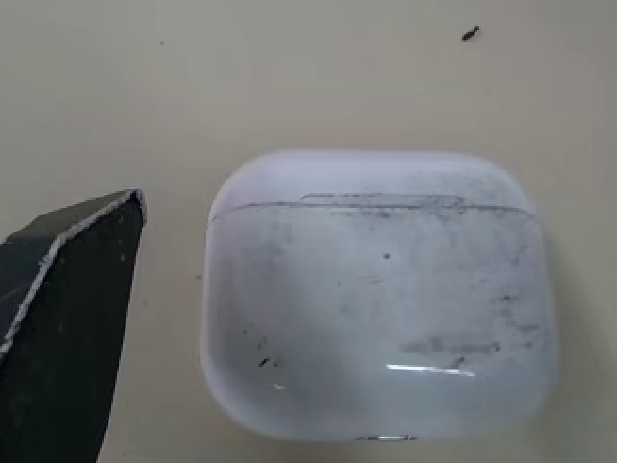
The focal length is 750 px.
(1) 0.03 m: is the white earbud case wider than that? Write 1 for yes and 0 for no.
Solution: 1
(2) I want to know how far the white earbud case is from the camera.
Solution: 0.115 m.
